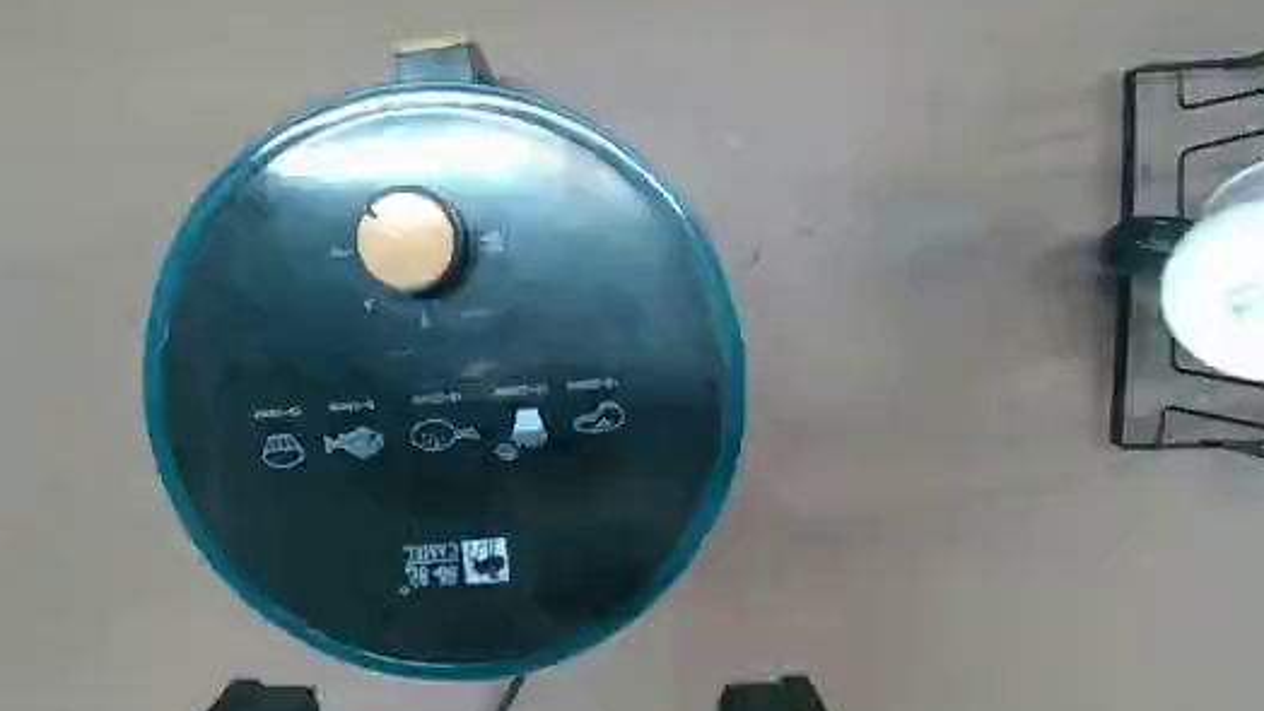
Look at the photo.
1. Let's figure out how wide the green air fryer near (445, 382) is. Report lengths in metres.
My estimate is 0.208 m.
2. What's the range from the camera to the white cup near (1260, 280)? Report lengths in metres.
Roughly 0.428 m from the viewpoint.
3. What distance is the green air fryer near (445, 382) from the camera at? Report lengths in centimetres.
Looks like 31.9 cm.
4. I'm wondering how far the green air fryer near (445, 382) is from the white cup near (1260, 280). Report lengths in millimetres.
Roughly 380 mm.
